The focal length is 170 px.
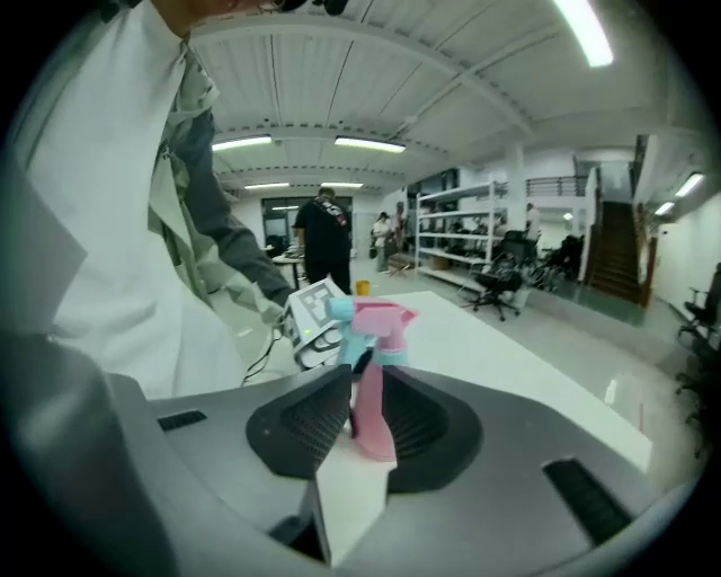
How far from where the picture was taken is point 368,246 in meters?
5.344

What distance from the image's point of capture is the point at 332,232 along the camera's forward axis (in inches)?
56.50

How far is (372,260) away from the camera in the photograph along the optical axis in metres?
5.305

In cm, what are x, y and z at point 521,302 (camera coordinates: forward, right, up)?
(213.5, 252.7, -32.1)

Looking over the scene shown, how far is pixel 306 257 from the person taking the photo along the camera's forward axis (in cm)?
149.0

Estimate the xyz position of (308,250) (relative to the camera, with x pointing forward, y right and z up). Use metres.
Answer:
(1.466, -0.491, 0.285)

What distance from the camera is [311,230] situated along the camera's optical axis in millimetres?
1407

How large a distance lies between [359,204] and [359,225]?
27.95 inches

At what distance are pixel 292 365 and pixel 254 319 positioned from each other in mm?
1961

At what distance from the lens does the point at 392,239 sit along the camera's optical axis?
4.141 meters

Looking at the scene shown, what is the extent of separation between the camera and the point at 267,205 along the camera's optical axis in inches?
186.81

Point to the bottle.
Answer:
(371, 393)

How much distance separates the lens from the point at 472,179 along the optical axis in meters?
3.504
